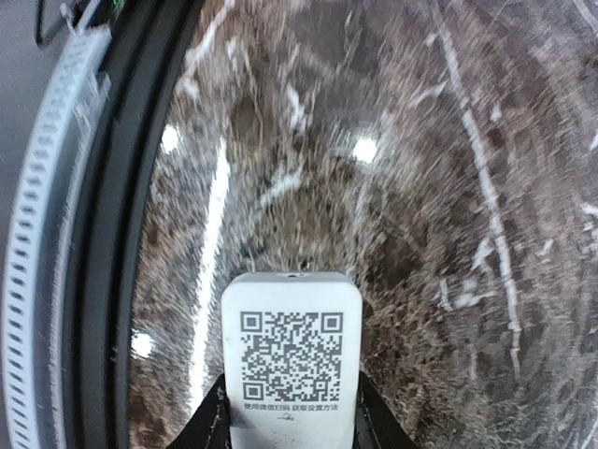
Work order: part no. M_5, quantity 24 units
What is the depth value of the black-and-white QR code at [291, 355] in cm? Round it. Say it as you would aloud. eight centimetres
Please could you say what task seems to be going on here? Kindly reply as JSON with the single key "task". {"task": "holding a small white object in the gripper above a marble-patterned surface"}
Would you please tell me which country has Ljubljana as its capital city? Ljubljana is the capital city of Slovenia.
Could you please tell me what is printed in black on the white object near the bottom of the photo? It is a QR code with a line of Chinese text beneath it.
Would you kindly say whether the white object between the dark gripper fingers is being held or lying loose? It appears held
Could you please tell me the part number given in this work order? M_5
